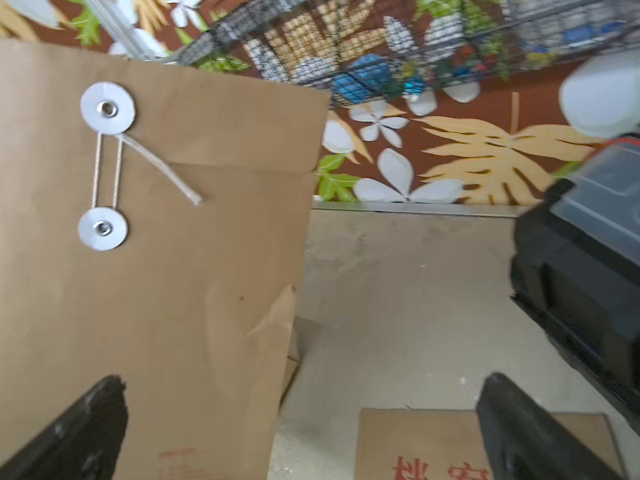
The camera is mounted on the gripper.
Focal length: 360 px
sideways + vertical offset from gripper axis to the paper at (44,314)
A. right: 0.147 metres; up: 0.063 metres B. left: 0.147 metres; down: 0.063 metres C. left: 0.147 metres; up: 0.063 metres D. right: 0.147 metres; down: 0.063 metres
B
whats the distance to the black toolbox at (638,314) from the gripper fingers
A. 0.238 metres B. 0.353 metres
A
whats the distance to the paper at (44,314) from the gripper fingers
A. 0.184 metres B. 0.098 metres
A
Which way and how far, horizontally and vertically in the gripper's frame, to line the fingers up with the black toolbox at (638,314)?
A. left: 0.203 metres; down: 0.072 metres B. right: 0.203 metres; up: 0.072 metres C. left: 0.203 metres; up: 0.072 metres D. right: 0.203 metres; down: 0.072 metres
D
